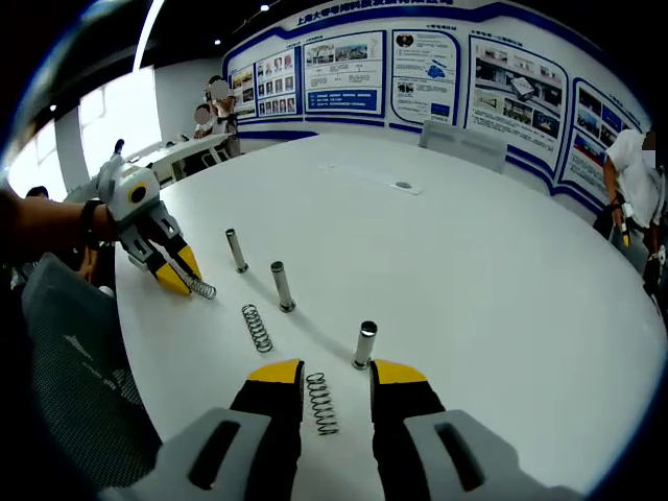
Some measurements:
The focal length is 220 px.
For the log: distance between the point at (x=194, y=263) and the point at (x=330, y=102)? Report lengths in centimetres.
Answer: About 266.9 cm apart.
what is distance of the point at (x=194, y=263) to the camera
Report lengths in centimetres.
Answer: Maybe 22.7 cm.
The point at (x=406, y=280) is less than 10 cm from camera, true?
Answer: No.
